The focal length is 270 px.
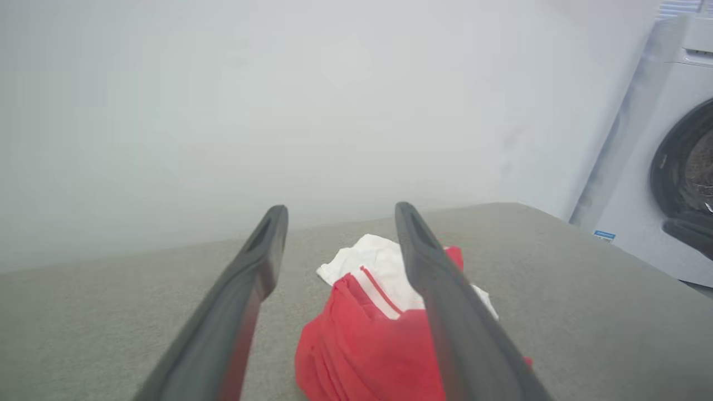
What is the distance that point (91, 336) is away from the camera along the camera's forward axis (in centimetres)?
23.2

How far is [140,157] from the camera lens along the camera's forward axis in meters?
0.45

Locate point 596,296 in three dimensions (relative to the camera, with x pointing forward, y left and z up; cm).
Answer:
(33.9, -31.2, -13.4)

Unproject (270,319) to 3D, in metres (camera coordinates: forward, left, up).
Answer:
(0.265, 0.082, -0.124)

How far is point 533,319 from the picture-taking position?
29.2 centimetres

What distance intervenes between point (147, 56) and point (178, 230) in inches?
12.05

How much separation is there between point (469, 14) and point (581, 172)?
0.82 meters

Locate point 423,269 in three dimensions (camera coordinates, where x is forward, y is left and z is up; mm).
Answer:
(77, -19, -22)

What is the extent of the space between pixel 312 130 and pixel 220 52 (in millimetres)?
202

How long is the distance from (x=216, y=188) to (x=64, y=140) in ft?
0.76

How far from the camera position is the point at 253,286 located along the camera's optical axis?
7.2 centimetres

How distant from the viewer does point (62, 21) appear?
349 millimetres

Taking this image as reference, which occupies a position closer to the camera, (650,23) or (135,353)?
(135,353)

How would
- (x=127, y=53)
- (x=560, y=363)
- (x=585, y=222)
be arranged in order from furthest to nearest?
(x=585, y=222) > (x=127, y=53) > (x=560, y=363)

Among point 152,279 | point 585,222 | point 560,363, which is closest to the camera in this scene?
point 560,363

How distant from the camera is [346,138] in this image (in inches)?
22.96

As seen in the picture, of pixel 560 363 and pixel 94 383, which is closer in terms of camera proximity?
pixel 94 383

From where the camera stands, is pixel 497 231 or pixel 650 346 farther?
pixel 497 231

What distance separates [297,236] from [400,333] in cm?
26.4

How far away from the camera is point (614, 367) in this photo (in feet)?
0.82

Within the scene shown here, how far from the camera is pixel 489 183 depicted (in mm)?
828

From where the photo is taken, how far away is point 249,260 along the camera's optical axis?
0.08 m

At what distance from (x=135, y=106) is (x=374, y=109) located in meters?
0.42
